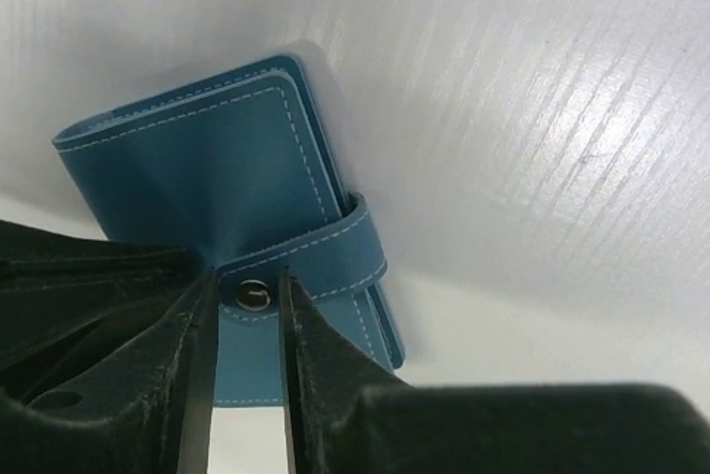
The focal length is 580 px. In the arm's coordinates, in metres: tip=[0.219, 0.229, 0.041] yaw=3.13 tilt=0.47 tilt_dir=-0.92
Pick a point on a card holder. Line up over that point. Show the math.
Card holder: at (216, 166)
Going straight down, the gripper lands at: (256, 273)
Offset right in the image ~ -0.013 m
Offset up in the image ~ 0.026 m
Image right, in the arm's axes = (cos(yaw), sin(yaw)) = (cos(3.13), sin(3.13)) = (-1.000, 0.012)
Image up, in the arm's axes = (-sin(yaw), cos(yaw)) = (-0.012, -1.000)
Move = offset right * image right + offset up * image up = -0.013 * (-1.000, 0.012) + 0.026 * (-0.012, -1.000) = (0.013, -0.026) m
New position = tip + move = (0.219, 0.229) + (0.013, -0.026) = (0.232, 0.203) m
Length of the move = sqrt(0.013**2 + (-0.026)**2) = 0.029 m
Lined up before moving (within 0.02 m)? 0.029 >= 0.02, so no
